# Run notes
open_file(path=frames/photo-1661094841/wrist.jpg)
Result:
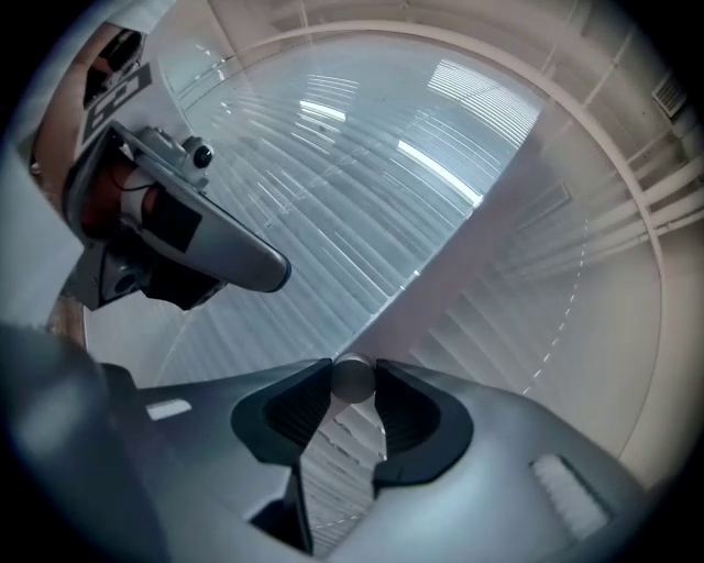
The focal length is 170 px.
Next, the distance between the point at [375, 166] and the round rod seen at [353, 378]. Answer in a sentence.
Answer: Between the point at [375, 166] and the round rod seen at [353, 378], the distance is 21.9 cm.
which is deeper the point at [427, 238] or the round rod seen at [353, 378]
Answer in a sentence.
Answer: Ranking the point at [427, 238] and the round rod seen at [353, 378] by depth, the farther comes out as the point at [427, 238].
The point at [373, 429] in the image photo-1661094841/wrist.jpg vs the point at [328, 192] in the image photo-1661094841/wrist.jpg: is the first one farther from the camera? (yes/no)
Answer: No
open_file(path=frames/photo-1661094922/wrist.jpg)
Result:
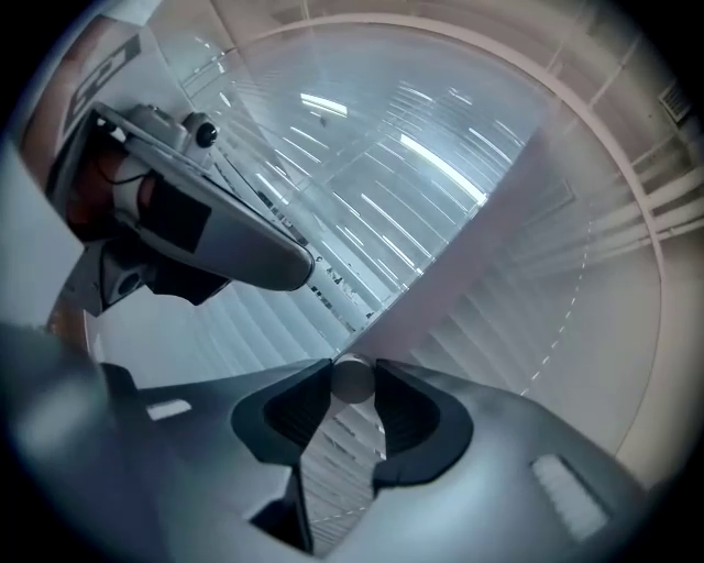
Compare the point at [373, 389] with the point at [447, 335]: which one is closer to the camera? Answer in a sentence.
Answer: Comparing the point at [373, 389] and the point at [447, 335], the smaller distance from the camera belongs to the point at [373, 389].
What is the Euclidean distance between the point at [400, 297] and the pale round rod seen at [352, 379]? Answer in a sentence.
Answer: A string stretched from the point at [400, 297] to the pale round rod seen at [352, 379] would measure 6.8 cm.
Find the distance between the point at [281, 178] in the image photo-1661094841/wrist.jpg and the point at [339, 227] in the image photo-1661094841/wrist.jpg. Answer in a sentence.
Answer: The straight-line distance between the point at [281, 178] in the image photo-1661094841/wrist.jpg and the point at [339, 227] in the image photo-1661094841/wrist.jpg is 11.2 cm.
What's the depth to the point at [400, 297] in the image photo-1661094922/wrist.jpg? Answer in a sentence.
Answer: In camera coordinates, the point at [400, 297] in the image photo-1661094922/wrist.jpg has a depth of 11.5 cm.
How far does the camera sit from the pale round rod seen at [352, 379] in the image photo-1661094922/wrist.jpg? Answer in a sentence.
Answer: The pale round rod seen at [352, 379] in the image photo-1661094922/wrist.jpg sits 10.6 cm from the camera.
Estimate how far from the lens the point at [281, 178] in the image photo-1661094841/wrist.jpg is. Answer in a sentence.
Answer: In camera coordinates, the point at [281, 178] in the image photo-1661094841/wrist.jpg has a depth of 18.6 cm.
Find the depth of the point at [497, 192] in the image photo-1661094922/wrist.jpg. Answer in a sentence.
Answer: Looking through the camera, the point at [497, 192] in the image photo-1661094922/wrist.jpg is about 12.3 cm away.
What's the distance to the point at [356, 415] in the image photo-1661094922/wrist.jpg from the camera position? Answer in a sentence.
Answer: The point at [356, 415] in the image photo-1661094922/wrist.jpg sits 12.4 cm from the camera.
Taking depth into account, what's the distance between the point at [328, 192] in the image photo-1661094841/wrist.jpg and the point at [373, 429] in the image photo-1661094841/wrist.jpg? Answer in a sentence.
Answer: The 3D distance between the point at [328, 192] in the image photo-1661094841/wrist.jpg and the point at [373, 429] in the image photo-1661094841/wrist.jpg comes to 24.7 cm.
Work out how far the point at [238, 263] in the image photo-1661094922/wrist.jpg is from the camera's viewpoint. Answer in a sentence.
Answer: The range from the camera to the point at [238, 263] in the image photo-1661094922/wrist.jpg is 6.7 cm.
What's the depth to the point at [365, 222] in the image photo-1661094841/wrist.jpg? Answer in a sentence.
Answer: The estimated depth of the point at [365, 222] in the image photo-1661094841/wrist.jpg from the camera is 16.5 cm.
